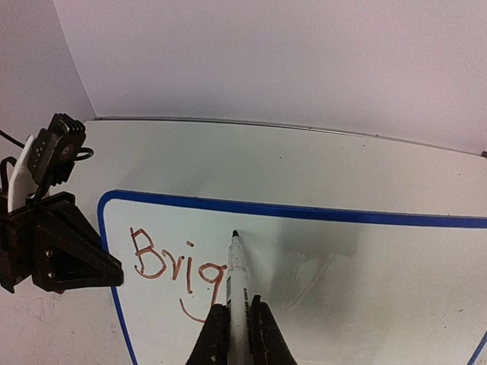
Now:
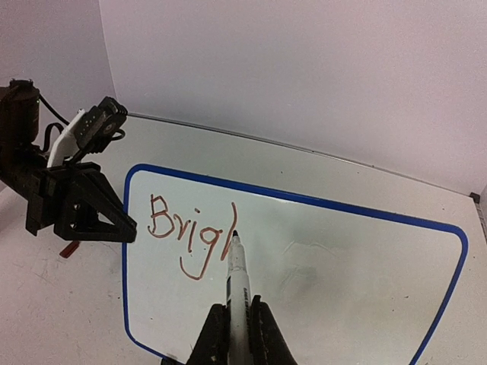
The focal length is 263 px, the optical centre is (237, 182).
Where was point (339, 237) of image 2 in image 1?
[381, 256]
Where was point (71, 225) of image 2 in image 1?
[49, 274]
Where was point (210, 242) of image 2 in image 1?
[213, 280]
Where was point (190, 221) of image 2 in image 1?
[184, 257]
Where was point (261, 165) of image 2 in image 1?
[256, 153]
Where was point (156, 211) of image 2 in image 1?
[140, 248]
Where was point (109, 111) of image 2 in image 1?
[59, 132]
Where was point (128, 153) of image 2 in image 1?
[111, 162]
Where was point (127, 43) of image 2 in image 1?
[92, 44]
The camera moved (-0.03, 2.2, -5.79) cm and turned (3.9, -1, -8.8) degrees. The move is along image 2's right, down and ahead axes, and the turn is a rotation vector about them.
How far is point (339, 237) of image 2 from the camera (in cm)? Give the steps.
Same point in image 1: (381, 256)
Lens distortion: too large to triangulate
Depth ≈ 18.2 cm
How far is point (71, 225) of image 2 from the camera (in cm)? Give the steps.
Same point in image 1: (49, 274)
Lens distortion: too large to triangulate
Depth ≈ 22.6 cm
